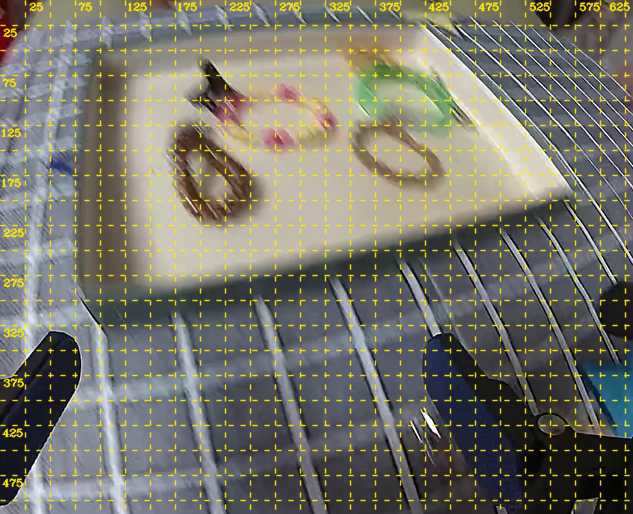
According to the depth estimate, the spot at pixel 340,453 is 16.2 centimetres from the camera.
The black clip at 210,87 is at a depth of 24.7 centimetres.
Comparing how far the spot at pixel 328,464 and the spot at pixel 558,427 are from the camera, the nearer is the spot at pixel 558,427.
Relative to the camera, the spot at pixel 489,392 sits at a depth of 8.7 centimetres.
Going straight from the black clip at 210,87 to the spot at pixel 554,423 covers 25.6 centimetres.
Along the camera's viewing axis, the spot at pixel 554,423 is 7.5 centimetres out.
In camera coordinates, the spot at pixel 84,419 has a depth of 15.0 centimetres.
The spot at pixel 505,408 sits 8.1 centimetres from the camera.
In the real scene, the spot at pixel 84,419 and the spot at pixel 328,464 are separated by 10.6 centimetres, point to point.
